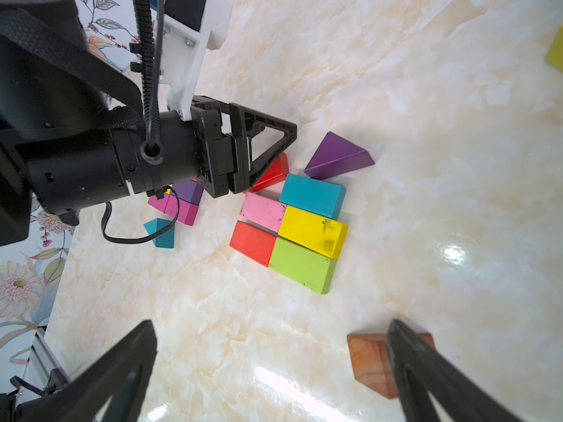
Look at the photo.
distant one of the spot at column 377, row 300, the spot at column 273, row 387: spot at column 273, row 387
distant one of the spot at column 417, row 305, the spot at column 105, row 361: spot at column 417, row 305
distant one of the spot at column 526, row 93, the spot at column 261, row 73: spot at column 261, row 73
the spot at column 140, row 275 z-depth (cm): 39
